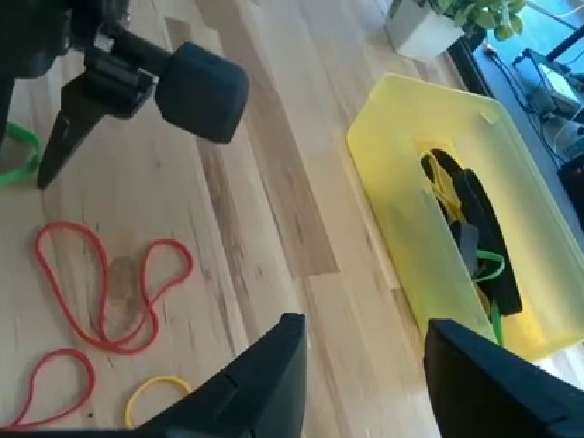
In the tool frame, the yellow bin @ (x=421, y=116)'s up/down displacement from the approach line is 0.9 in up.
For the fingertips to be even with the yellow bin @ (x=421, y=116), the arm must advance 14.6 in.
